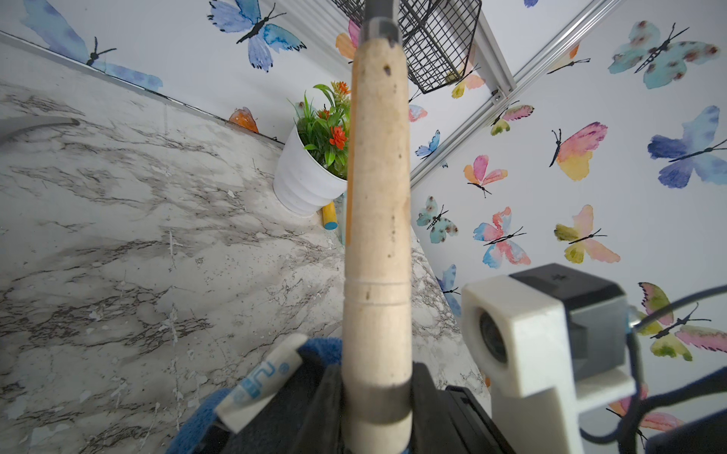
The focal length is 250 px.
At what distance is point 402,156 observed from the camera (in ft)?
0.235

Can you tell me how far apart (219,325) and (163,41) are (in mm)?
382

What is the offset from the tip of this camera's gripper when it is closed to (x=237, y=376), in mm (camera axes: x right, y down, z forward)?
(-135, 91, 171)

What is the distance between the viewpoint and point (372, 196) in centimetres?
6.9

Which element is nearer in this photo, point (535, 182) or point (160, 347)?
point (160, 347)

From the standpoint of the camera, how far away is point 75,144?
0.277m

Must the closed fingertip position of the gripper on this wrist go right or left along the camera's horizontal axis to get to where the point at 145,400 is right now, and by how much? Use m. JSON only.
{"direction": "left", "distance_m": 0.186}

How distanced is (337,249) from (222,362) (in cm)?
25.1

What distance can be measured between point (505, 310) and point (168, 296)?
310mm

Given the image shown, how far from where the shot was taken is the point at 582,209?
0.545 m

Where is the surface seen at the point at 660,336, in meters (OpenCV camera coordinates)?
(0.530, 0.177, 0.460)

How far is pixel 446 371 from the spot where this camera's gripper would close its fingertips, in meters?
0.493

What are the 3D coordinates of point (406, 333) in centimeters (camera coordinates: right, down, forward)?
(1.1, 2.6, 7.0)

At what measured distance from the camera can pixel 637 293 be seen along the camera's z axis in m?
0.480

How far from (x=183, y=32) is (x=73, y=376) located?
40.8cm

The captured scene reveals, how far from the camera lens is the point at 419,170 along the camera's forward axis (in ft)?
2.624

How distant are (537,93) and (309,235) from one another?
62.6cm

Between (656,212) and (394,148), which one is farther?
(656,212)

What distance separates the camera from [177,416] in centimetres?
22.1

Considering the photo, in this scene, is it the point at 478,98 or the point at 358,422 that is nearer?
the point at 358,422

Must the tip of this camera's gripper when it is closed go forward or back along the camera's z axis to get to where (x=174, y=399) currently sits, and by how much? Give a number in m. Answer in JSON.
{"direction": "forward", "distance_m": 0.130}

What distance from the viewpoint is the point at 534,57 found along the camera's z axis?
1.968 ft

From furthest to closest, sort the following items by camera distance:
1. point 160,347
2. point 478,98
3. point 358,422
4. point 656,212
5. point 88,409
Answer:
point 478,98
point 656,212
point 160,347
point 88,409
point 358,422

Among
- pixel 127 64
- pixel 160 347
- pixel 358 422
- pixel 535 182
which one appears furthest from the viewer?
pixel 535 182

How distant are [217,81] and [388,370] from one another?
0.518 metres

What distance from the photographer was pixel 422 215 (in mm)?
818

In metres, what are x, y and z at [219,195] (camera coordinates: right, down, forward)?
(-0.211, -0.048, 0.366)
